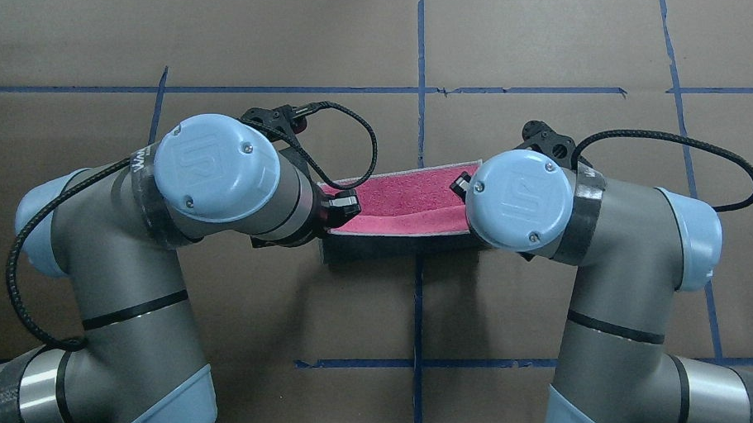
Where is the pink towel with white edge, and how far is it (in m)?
(422, 201), 0.827 m
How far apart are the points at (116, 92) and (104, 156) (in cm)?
10.6
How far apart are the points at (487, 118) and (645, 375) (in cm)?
51.7
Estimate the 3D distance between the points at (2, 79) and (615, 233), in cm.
94.4
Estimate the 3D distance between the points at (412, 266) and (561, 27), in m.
0.455
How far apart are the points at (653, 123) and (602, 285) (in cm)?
51.6
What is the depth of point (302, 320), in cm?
77.4
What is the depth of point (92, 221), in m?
0.420
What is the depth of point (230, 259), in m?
0.799
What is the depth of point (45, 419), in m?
0.410
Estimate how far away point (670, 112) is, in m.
0.890
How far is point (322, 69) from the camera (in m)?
0.905
